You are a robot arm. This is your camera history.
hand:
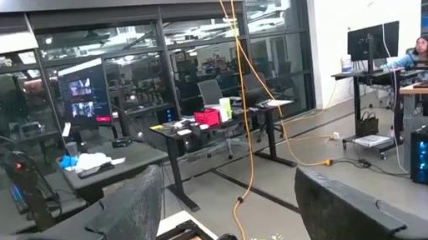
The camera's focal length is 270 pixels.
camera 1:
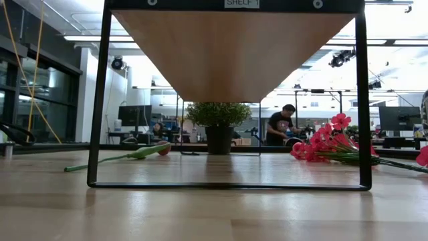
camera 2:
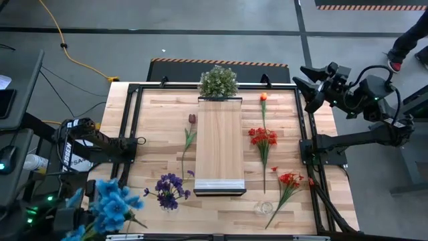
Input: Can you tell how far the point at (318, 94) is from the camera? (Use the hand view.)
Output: About 576 cm.
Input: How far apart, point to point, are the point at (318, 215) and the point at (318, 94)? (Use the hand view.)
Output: I'd say 610 cm.
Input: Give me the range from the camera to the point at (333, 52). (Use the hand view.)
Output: Estimated at 547 cm.
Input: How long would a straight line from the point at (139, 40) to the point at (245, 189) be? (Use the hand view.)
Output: The distance is about 247 cm.
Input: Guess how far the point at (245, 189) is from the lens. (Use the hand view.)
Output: The camera is 301 cm from the point at (245, 189).
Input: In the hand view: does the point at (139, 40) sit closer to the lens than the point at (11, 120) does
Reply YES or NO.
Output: NO
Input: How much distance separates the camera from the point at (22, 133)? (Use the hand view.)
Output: Looks like 315 cm.
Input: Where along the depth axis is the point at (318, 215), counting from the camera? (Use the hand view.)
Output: Looks like 9 cm.
